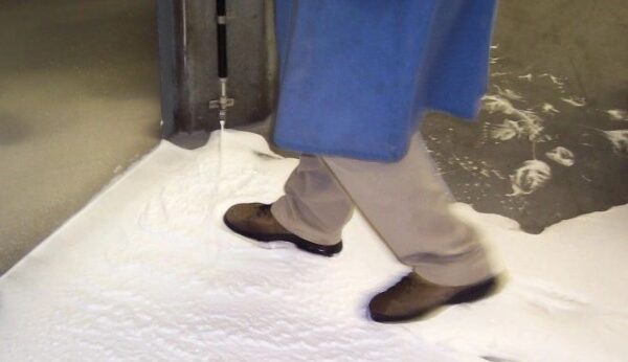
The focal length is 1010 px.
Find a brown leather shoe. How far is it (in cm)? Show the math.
Position in the image: (423, 298)
Edges: (368, 307), (496, 286)
Span in the image = √((496 − 368)² + (307 − 286)²) = 130 px
Physical span ≈ 27.6 cm
Depth = focal length × physical span ÷ span in the image = 1010 × 27.6 ÷ 130 = 214.4 cm
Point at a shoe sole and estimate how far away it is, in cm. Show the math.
Position in the image: (452, 300)
Edges: (374, 320), (498, 286)
Span in the image = √((498 − 374)² + (320 − 286)²) = 129 px
Physical span ≈ 27.9 cm
Depth = focal length × physical span ÷ span in the image = 1010 × 27.9 ÷ 129 = 218.4 cm
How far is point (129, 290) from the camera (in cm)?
217.4
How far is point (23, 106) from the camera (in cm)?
207.8
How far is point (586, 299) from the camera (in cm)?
227.2
